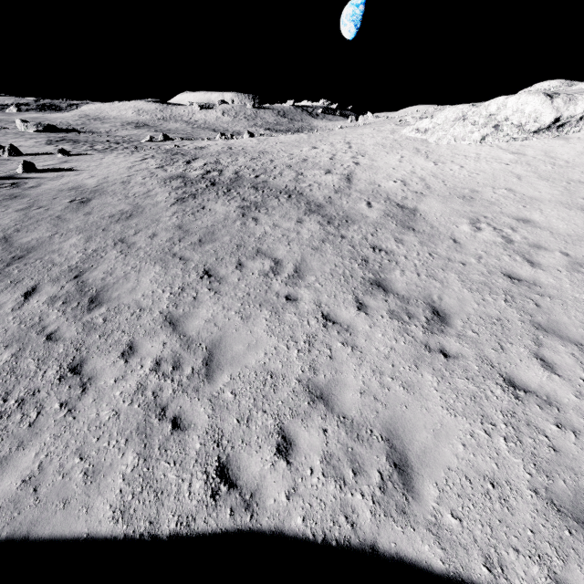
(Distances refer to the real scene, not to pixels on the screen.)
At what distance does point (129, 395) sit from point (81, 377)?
1.22 m

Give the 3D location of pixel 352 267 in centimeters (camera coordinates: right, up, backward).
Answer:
(196, 78, -942)

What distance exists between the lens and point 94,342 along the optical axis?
6.83 metres

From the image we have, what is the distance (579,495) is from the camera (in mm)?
4449

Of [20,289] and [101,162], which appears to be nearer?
[20,289]

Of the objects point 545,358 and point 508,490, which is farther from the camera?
point 545,358

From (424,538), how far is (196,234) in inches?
424

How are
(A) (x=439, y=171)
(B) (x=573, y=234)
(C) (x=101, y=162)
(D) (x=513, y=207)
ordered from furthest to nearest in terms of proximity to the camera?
(C) (x=101, y=162), (A) (x=439, y=171), (D) (x=513, y=207), (B) (x=573, y=234)

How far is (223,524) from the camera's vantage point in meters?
4.24

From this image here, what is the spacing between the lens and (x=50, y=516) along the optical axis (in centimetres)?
426

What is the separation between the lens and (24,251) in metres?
9.84

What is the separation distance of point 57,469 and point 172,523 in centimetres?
218

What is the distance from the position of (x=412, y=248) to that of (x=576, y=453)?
6845 millimetres

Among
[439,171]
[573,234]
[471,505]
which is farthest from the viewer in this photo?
[439,171]

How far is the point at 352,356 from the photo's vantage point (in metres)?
6.61

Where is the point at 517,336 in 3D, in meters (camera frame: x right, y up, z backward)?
(5.38, -1.05, -6.95)

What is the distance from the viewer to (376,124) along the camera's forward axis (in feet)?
109

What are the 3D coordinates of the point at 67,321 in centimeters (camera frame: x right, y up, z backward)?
(-564, -74, -732)

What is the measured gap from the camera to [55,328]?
714 centimetres

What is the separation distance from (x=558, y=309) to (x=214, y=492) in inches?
358

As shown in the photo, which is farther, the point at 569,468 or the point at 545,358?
the point at 545,358

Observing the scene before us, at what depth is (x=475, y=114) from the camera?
19297 mm

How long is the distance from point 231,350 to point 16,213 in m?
12.6
